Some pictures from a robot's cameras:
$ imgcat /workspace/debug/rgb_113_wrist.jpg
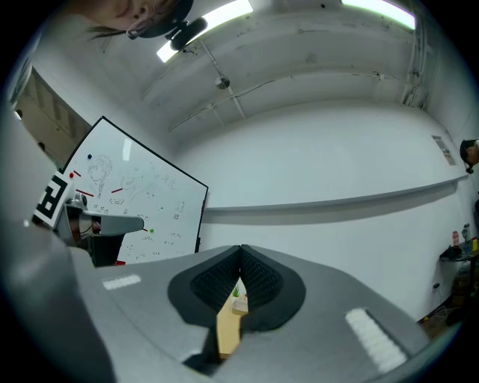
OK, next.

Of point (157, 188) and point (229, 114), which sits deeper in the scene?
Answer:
Point (229, 114).
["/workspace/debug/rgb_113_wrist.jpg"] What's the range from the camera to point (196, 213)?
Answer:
1.05m.
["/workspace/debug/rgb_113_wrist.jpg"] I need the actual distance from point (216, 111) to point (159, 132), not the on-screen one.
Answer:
1.34m.
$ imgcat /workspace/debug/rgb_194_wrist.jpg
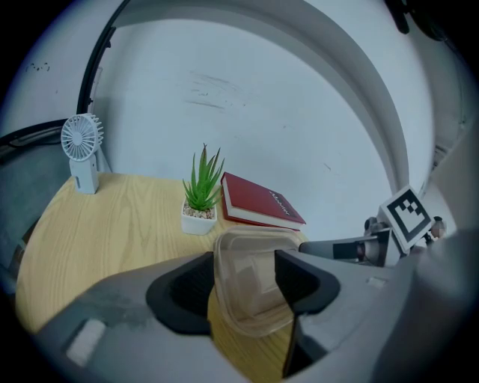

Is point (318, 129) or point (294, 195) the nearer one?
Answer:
Point (318, 129).
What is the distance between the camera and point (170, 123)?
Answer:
0.34m.
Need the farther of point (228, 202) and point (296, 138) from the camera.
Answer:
Point (296, 138).
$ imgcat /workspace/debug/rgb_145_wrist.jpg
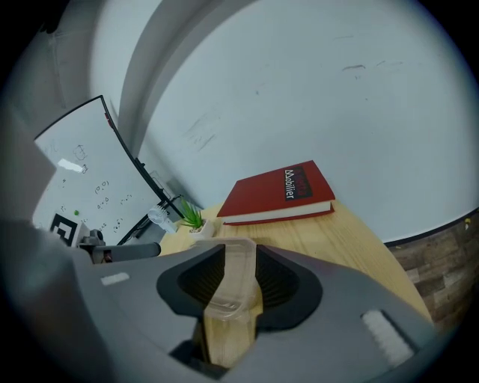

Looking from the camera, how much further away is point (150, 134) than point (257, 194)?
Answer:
0.35m.
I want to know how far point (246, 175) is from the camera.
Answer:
0.51m.
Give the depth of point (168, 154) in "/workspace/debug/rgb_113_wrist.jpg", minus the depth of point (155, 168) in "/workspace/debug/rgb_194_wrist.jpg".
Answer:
1.69m.
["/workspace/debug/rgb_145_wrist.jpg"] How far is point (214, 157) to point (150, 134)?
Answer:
0.56m.
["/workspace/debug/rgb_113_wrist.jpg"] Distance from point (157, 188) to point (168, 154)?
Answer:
1.76m.
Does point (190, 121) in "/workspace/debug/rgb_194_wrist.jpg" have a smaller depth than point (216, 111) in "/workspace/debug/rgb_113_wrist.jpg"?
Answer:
Yep.
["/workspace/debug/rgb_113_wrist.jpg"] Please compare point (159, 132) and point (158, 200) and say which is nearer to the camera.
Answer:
Point (158, 200).
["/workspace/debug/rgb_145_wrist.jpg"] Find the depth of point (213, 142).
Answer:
0.47m.
